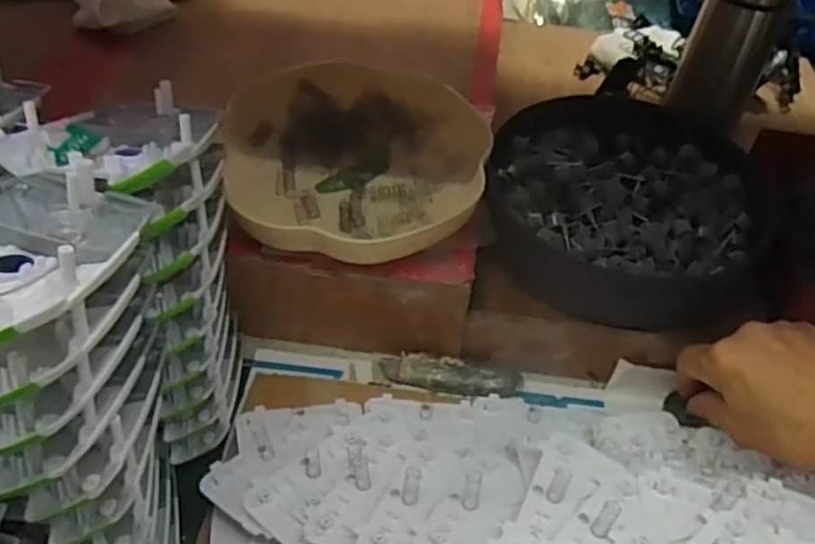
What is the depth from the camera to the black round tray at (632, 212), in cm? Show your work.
Opposite edges: (489, 212), (777, 212)
Actual size across the line of sight ≈ 23.2 cm
Apparent size = 777 - 489 = 288 px
Focal length ≈ 670 px
Distance from the camera = focal length × actual size / apparent size = 670 × 23.2 / 288 = 54.0 cm
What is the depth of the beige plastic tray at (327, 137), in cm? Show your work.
Opposite edges: (220, 140), (491, 140)
Actual size across the line of sight ≈ 20.3 cm
Apparent size = 491 - 220 = 271 px
Distance from the camera = focal length × actual size / apparent size = 670 × 20.3 / 271 = 50.2 cm
